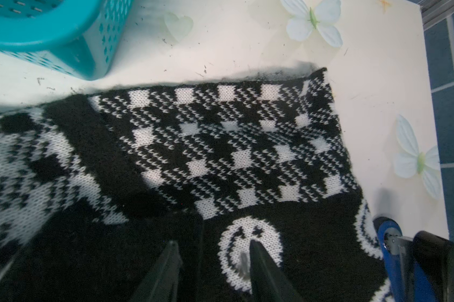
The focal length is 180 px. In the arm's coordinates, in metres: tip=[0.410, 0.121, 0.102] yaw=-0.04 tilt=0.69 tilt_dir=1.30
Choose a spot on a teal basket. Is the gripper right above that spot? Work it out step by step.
Teal basket: pixel (32, 35)
Going straight down, the gripper lands at: (191, 219)
Error right in the image ≈ -0.085 m
Error up in the image ≈ 0.091 m
Image right, in the arm's axes = (cos(yaw), sin(yaw)) = (cos(-0.04), sin(-0.04)) = (0.999, -0.040)
Image up, in the arm's axes = (-sin(yaw), cos(yaw)) = (0.040, 0.999)
Move = error right × image right + error up × image up = -0.085 × (0.999, -0.040) + 0.091 × (0.040, 0.999) = (-0.081, 0.094) m
New position = tip + move = (0.410, 0.121) + (-0.081, 0.094) = (0.329, 0.215) m
Distance to move = √((-0.081)² + 0.094²) = 0.124 m
Lined up (within 0.02 m)? 0.124 ≥ 0.02, so no
